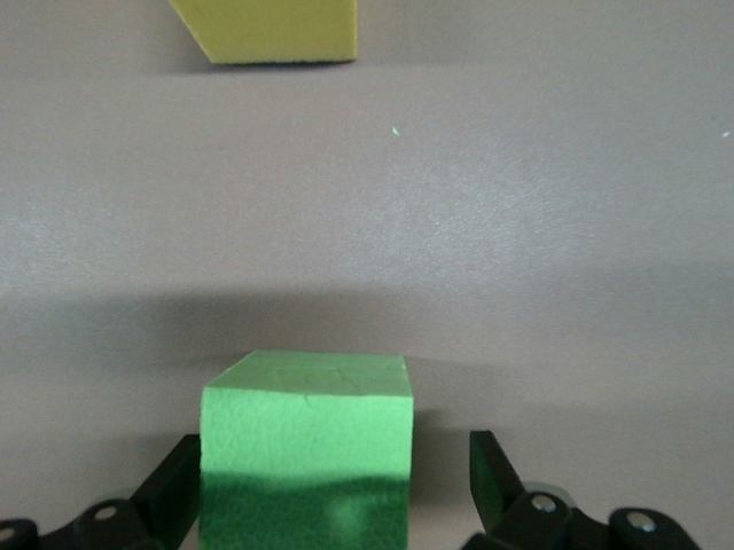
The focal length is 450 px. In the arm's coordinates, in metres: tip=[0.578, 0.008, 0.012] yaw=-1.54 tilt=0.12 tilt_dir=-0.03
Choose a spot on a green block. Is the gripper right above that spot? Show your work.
Green block: pixel (306, 441)
Going straight down, the gripper lands at: (340, 438)
Error right in the image ≈ -0.008 m
Error up in the image ≈ 0.013 m
Image right, in the arm's axes = (cos(yaw), sin(yaw)) = (cos(-1.54), sin(-1.54)) = (0.031, -1.000)
Image up, in the arm's axes = (-sin(yaw), cos(yaw)) = (1.000, 0.031)
Move = error right × image right + error up × image up = -0.008 × (0.031, -1.000) + 0.013 × (1.000, 0.031) = (0.013, 0.008) m
New position = tip + move = (0.578, 0.008) + (0.013, 0.008) = (0.591, 0.016) m
Distance to move = √(0.013² + 0.008²) = 0.015 m
Lined up (within 0.02 m)? 0.015 < 0.02, so yes
